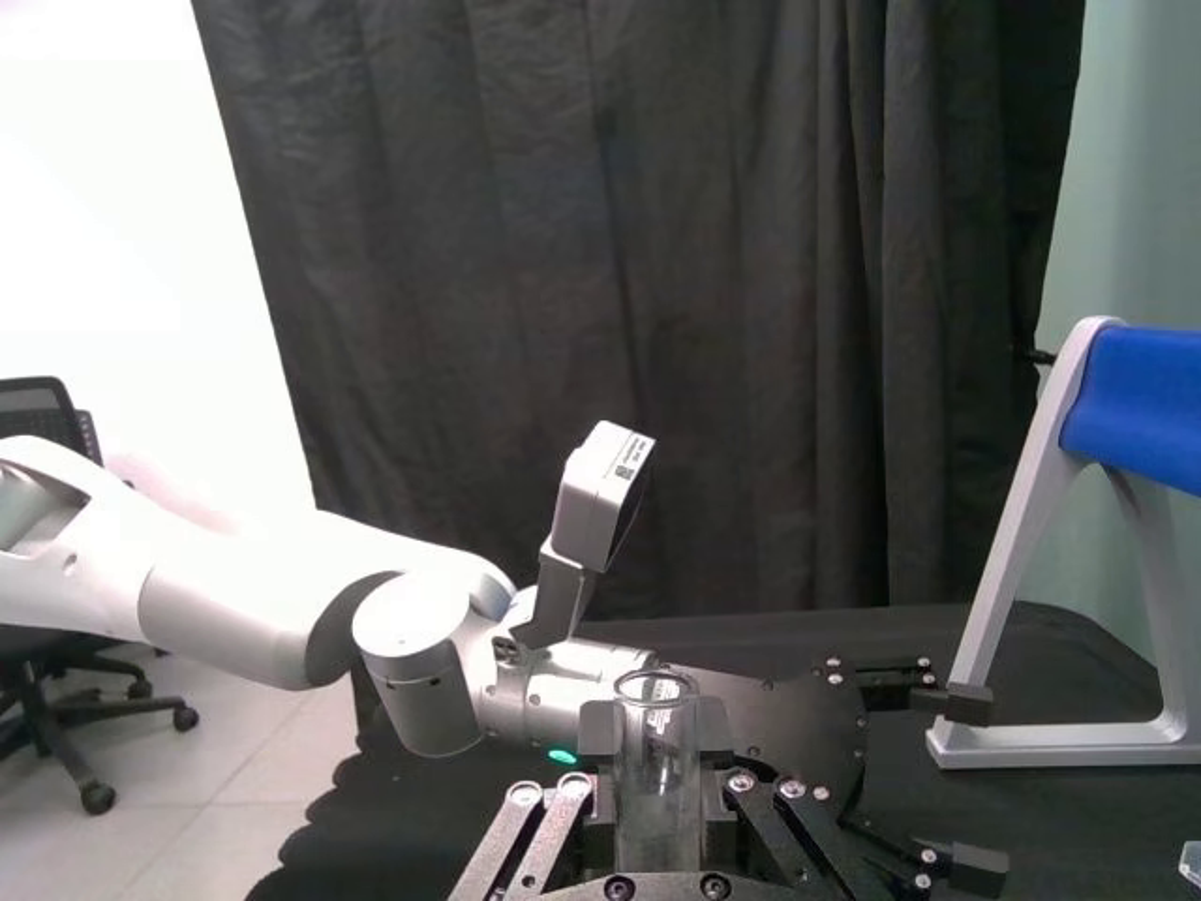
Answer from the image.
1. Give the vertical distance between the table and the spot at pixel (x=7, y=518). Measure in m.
~0.214 m
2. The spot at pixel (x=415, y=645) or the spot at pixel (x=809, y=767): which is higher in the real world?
the spot at pixel (x=415, y=645)
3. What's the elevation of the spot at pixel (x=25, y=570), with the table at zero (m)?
~0.188 m
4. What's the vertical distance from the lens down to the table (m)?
~0.314 m
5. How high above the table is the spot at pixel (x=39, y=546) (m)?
~0.199 m
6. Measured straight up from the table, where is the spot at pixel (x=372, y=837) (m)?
~0.000 m
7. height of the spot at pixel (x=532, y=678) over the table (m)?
~0.142 m
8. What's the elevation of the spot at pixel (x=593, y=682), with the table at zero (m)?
~0.141 m
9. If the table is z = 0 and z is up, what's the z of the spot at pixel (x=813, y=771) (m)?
~0.118 m
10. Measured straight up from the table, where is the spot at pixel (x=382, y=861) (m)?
~0.000 m
